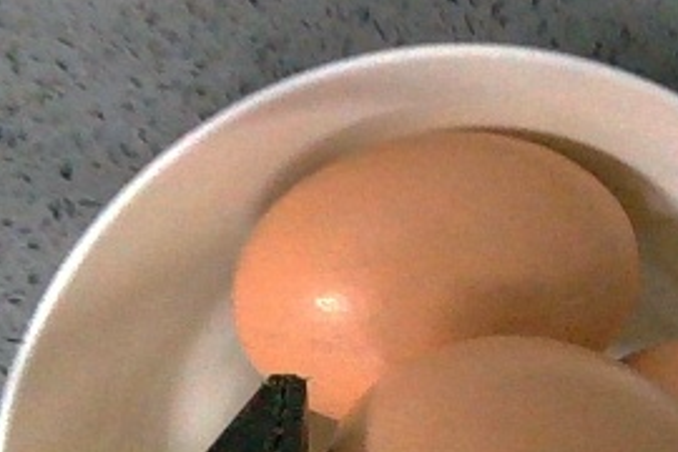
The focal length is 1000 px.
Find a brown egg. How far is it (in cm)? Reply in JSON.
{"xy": [428, 242], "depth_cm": 12.3}
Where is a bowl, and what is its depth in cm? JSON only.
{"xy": [131, 372], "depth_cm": 13.5}
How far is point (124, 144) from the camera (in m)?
0.171
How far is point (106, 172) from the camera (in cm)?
17.1
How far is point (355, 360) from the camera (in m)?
0.123
